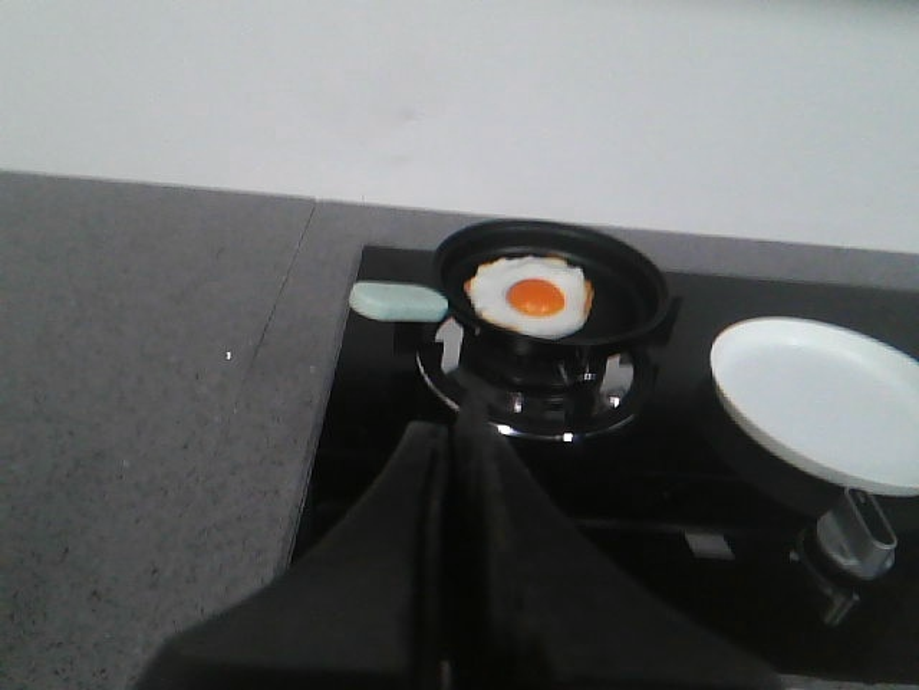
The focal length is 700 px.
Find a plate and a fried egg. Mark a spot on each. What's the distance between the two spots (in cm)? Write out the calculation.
Plate: at (822, 394), depth: about 53.5 cm
Fried egg: at (532, 295), depth: about 47.9 cm
Gap across the image: about 23.5 cm
Depth gap = 53.5 - 47.9 = 5.6 cm
Straight-line distance = sqrt(gap across the image^2 + depth gap^2) = sqrt(23.5^2 + 5.6^2) = 24.2 cm
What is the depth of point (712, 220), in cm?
77.0
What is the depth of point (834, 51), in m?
0.673
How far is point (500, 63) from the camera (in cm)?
67.6
